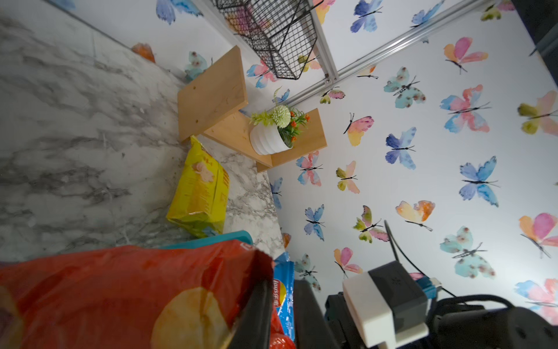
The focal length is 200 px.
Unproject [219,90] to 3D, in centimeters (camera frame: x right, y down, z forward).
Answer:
(-14.6, -19.2, 46.2)

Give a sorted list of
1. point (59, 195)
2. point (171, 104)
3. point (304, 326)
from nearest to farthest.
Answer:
point (304, 326)
point (59, 195)
point (171, 104)

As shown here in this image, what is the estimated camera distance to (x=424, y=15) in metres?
0.66

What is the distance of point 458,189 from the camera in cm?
64.1

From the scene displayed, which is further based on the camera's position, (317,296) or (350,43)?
(317,296)

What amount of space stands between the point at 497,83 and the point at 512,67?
0.05m

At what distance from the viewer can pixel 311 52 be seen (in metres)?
0.67

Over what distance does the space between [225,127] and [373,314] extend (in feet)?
1.80

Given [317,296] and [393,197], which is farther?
[317,296]

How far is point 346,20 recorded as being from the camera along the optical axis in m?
0.59

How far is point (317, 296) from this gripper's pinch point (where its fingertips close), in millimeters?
858

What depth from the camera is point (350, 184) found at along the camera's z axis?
2.599ft

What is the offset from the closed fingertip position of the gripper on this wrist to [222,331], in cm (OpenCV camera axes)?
(-3.0, 2.2, 0.4)

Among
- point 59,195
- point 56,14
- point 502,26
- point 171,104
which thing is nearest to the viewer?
point 59,195

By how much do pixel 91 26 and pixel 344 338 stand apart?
654 mm

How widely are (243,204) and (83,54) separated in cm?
49.3

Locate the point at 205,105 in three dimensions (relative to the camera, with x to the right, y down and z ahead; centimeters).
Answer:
(-18.6, -16.6, 47.9)

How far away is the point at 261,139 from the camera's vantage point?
2.131 ft

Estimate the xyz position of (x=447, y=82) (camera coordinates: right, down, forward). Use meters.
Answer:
(0.567, -0.308, 0.670)

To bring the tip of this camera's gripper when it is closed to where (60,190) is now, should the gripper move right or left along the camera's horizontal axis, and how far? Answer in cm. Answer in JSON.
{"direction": "left", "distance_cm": 33.0}

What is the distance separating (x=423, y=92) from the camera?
27.47 inches

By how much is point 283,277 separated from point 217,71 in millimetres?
459

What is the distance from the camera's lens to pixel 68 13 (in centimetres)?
37.5

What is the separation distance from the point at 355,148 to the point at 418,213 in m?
0.31

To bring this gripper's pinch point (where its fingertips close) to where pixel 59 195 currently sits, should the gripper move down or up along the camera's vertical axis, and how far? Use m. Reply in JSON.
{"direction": "up", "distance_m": 0.027}

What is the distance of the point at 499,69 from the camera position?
61.3 cm
